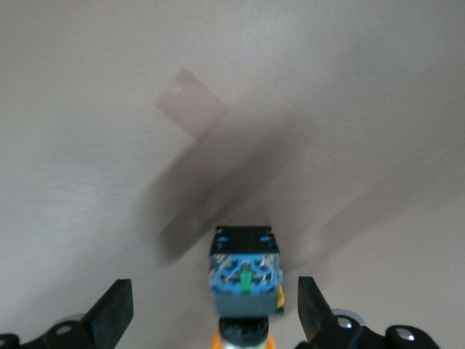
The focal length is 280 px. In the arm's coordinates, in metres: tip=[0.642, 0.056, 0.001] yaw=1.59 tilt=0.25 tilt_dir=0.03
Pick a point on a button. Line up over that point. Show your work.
Button: pixel (245, 280)
Spot straight below the gripper: (217, 284)
Error right in the picture ≈ 0.016 m
Error up in the picture ≈ 0.019 m
Picture right, in the arm's axes = (cos(yaw), sin(yaw)) = (cos(1.59), sin(1.59)) = (-0.019, 1.000)
Picture up, in the arm's axes = (-sin(yaw), cos(yaw)) = (-1.000, -0.019)
Move = error right × picture right + error up × picture up = 0.016 × (-0.019, 1.000) + 0.019 × (-1.000, -0.019) = (-0.019, 0.016) m
Goal = tip + move = (0.642, 0.056) + (-0.019, 0.016) = (0.623, 0.072) m
Length of the move = √((-0.019)² + 0.016²) = 0.025 m
Already lined up (within 0.02 m)? 0.025 ≥ 0.02, so no
